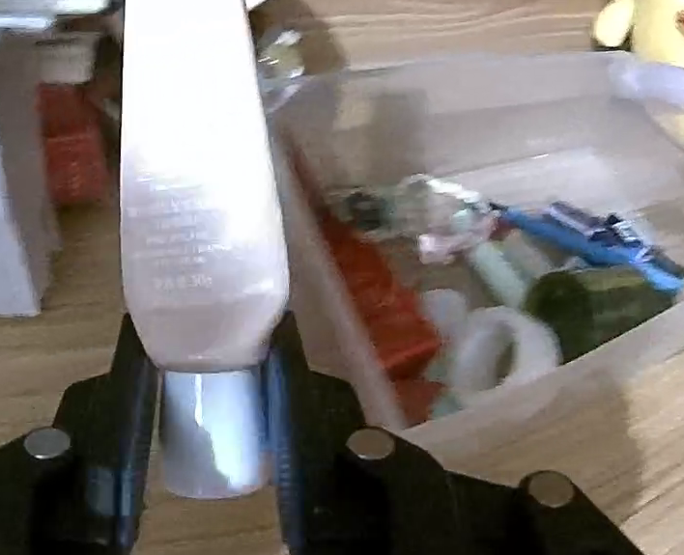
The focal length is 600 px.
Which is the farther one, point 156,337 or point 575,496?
point 156,337

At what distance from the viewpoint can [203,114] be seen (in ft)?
0.353

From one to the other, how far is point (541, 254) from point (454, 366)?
116 millimetres

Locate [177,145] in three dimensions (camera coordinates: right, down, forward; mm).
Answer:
(-31, -25, 108)

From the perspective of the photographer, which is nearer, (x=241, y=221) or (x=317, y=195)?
(x=241, y=221)

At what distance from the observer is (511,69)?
290 millimetres

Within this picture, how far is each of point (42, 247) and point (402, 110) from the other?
17.9 centimetres

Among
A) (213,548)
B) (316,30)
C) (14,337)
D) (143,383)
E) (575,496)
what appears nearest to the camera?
(575,496)

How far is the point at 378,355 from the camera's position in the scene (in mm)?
185

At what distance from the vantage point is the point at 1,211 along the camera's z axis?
175mm

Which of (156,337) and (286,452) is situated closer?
(286,452)

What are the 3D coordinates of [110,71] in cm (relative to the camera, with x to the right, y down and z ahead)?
(-10.5, -9.4, 24.5)

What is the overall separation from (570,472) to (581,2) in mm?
353

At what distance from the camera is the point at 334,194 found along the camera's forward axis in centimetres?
29.0

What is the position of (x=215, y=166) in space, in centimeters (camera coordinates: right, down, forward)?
(-2.3, -2.1, 10.7)

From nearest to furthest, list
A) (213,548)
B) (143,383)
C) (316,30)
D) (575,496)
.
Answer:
(575,496) < (143,383) < (213,548) < (316,30)

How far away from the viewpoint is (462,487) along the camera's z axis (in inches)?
3.31

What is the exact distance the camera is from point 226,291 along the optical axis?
0.349 feet

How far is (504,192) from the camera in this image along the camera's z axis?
0.336 m

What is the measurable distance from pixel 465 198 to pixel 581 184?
96 mm

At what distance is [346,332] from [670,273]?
183 millimetres

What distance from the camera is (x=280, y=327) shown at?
4.47 inches

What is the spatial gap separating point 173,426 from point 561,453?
0.192 m
